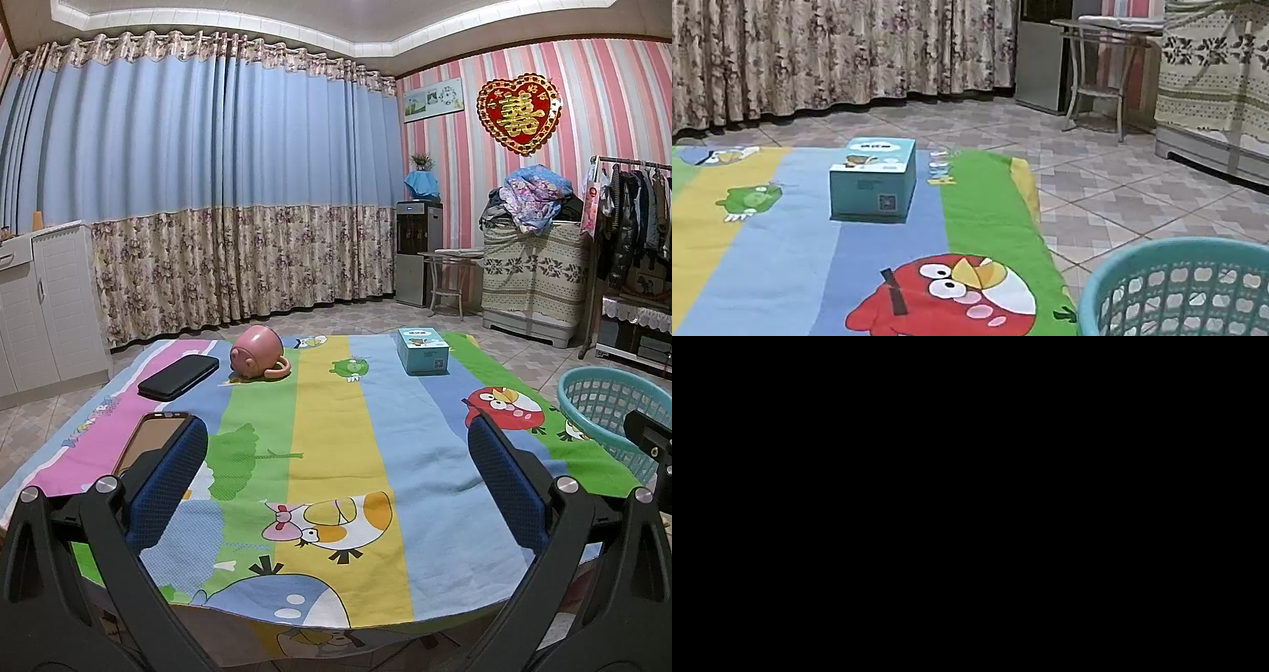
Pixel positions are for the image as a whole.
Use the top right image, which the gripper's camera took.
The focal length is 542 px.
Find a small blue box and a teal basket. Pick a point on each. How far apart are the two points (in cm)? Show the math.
Small blue box: at (874, 180), depth ~ 48.7 cm
Teal basket: at (1249, 312), depth ~ 42.3 cm
Offset across the image ~ 35.5 cm
Depth offset = 48.7 - 42.3 = 6.4 cm
Distance = sqrt(offset across the image**2 + depth offset**2) = sqrt(35.5**2 + 6.4**2) = 36.1 cm
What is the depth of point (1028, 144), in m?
2.448
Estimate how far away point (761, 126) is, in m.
2.573
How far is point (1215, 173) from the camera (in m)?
2.137
